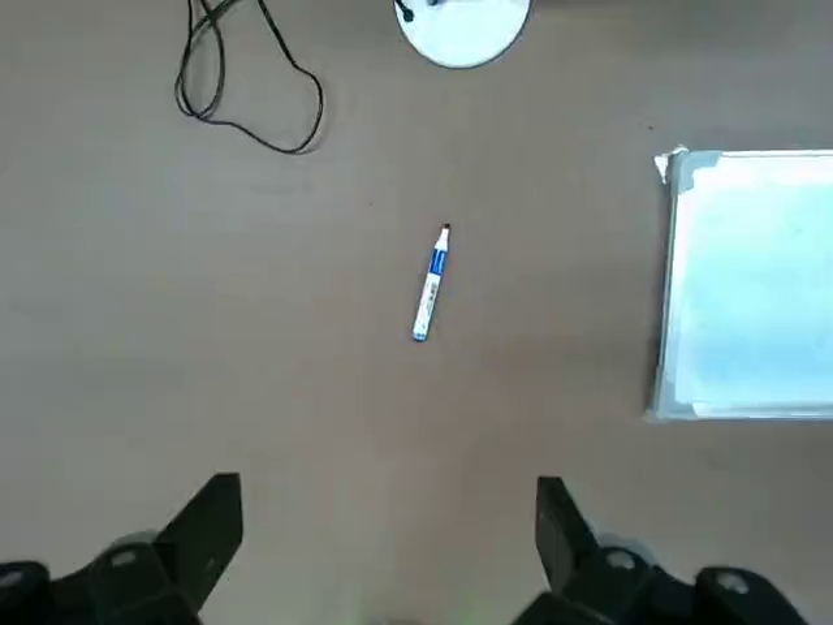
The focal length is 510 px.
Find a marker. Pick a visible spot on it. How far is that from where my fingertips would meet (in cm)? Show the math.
Where the fingertips would meet: at (392, 483), depth ≈ 15.6 cm
Marker: at (440, 248), depth ≈ 56.2 cm
Forward = object depth - fingertip depth = 56.2 - 15.6 = 40.6 cm
Right of the fingertips ≈ 3.3 cm
Down from the fingertips ≈ -13.0 cm
Total distance = √(forward² + right² + down²) = √(40.6² + 3.3² + (-13.0)²) = 42.8 cm
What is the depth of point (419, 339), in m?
0.582
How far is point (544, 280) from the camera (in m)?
0.567
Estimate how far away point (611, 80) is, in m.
0.525
